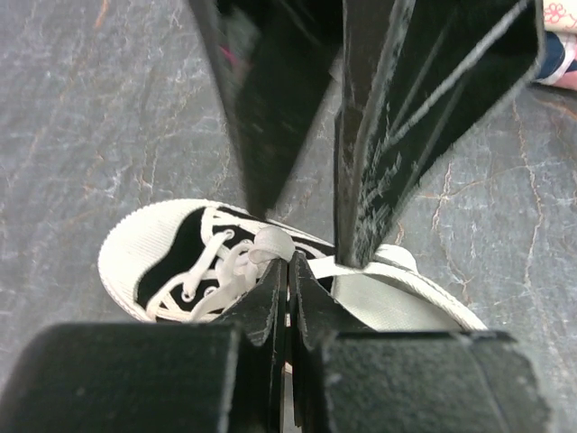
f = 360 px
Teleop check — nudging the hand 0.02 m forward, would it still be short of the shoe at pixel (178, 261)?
Yes.
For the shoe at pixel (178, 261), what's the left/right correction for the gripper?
0.069 m to the left.
